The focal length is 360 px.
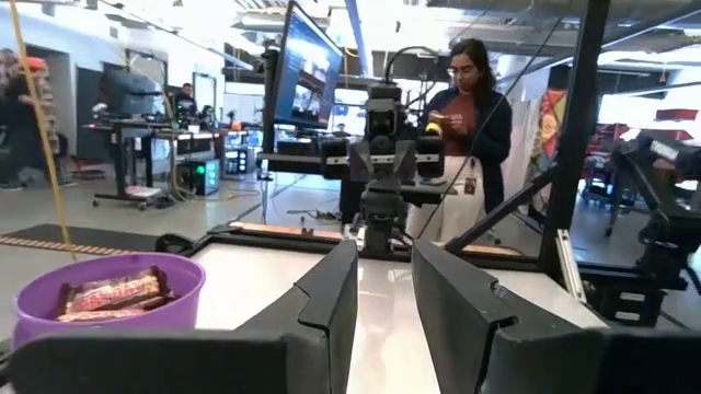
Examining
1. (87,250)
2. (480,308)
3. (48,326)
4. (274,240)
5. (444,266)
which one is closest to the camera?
(480,308)

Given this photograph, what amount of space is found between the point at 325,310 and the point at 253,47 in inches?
230.10

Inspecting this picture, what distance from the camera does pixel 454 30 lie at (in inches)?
192.57

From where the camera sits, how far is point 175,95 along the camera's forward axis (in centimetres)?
458.7

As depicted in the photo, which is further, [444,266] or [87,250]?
[87,250]

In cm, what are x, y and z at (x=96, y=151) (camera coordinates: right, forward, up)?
(-337.9, 463.6, 64.9)

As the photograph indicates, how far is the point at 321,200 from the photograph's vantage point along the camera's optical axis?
445.3 cm

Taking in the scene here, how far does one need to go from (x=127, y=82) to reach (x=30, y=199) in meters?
1.704

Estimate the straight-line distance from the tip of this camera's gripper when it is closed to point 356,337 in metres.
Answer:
0.387

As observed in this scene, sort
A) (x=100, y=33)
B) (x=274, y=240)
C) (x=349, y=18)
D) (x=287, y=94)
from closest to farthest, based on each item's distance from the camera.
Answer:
1. (x=274, y=240)
2. (x=287, y=94)
3. (x=349, y=18)
4. (x=100, y=33)

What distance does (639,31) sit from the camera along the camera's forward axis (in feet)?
13.932

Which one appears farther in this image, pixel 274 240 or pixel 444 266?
pixel 274 240

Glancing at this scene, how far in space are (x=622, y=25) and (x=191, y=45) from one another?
223.60 inches

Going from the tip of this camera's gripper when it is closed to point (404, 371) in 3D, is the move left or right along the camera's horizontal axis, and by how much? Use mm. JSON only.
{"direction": "right", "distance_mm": 48}

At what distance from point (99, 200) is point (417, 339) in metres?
4.659

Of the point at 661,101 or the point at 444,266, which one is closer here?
the point at 444,266

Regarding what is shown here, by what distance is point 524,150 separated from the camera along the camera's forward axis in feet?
12.626

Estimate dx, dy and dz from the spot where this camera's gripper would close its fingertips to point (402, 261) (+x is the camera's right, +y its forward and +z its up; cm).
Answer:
(9.2, 63.3, -10.7)

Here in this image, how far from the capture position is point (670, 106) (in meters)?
4.597

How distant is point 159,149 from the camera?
4.527 meters

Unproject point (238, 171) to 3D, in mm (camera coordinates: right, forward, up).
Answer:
(-1735, 5348, 444)

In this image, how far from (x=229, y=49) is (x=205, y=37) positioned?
14.03 inches

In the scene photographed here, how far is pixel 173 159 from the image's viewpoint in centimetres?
444.7

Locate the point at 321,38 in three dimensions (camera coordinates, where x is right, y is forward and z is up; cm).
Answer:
(-13.6, 150.2, 68.7)

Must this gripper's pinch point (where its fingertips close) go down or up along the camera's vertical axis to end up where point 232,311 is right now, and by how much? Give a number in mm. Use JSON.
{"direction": "down", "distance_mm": 137}

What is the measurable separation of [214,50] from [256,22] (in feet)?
2.438

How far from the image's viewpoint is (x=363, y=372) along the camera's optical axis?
0.395 metres
